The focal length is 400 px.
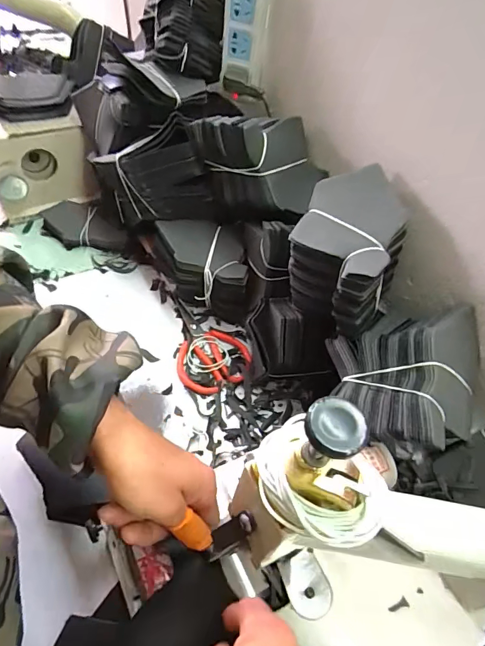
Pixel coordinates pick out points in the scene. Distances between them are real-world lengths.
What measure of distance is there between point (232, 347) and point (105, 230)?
32.2 cm

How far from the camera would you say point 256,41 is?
22.71 inches

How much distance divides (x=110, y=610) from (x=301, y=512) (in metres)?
0.344

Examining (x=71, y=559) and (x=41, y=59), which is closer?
(x=71, y=559)

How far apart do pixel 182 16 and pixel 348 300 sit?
1.576 ft

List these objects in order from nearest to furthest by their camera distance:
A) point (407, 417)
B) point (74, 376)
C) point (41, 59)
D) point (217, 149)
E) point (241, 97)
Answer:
point (74, 376)
point (407, 417)
point (217, 149)
point (241, 97)
point (41, 59)

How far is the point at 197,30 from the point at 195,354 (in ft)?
1.515

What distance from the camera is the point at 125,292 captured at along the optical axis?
66.6 centimetres

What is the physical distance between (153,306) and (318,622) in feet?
1.601

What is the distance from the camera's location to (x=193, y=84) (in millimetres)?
632

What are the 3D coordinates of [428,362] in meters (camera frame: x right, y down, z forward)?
(0.172, 0.037, 0.372)

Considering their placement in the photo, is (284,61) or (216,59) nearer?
(284,61)

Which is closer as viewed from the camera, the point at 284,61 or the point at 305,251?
the point at 305,251

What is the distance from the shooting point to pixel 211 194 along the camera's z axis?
574 millimetres

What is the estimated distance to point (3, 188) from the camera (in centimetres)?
69.1

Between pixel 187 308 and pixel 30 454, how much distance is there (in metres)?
0.311

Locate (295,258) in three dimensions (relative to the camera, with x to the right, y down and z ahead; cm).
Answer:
(5.9, -7.1, 45.7)

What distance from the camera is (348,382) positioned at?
408mm

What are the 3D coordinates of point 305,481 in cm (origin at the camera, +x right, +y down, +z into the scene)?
(2.7, 6.9, 16.9)

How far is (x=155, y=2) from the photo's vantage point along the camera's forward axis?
599mm

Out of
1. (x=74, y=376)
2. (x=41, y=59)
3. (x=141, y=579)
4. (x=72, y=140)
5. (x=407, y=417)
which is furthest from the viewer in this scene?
(x=41, y=59)

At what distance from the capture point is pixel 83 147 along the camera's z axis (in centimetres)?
71.0

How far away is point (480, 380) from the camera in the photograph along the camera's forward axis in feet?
1.420
